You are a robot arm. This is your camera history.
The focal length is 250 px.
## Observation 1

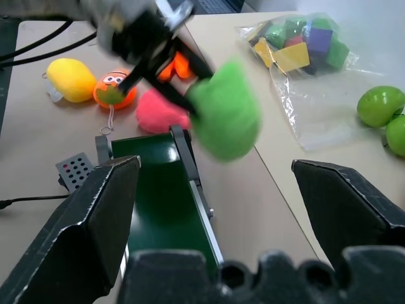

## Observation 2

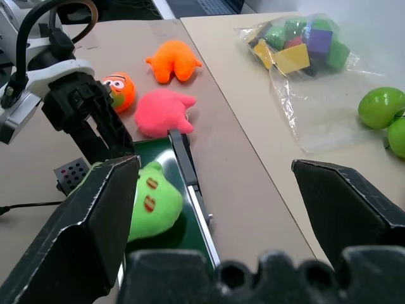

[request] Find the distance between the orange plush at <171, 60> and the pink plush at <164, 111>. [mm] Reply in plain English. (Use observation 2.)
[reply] Approximately 159 mm.
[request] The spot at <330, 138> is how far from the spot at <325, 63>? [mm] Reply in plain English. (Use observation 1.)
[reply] Roughly 200 mm.
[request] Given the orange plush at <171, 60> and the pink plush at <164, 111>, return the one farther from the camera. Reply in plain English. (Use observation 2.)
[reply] The orange plush is further away.
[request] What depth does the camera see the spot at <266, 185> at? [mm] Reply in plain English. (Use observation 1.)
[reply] 386 mm from the camera.
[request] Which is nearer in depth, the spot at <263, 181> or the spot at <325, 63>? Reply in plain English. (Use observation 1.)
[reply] The spot at <263, 181> is nearer the lens.
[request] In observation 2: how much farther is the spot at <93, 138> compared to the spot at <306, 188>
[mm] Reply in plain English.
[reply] 166 mm farther.
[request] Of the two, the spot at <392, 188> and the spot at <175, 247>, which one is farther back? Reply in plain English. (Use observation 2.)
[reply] the spot at <392, 188>
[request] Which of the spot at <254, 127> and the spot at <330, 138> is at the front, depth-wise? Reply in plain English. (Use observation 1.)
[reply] The spot at <254, 127> is closest.
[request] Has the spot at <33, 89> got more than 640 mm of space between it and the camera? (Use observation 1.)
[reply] no
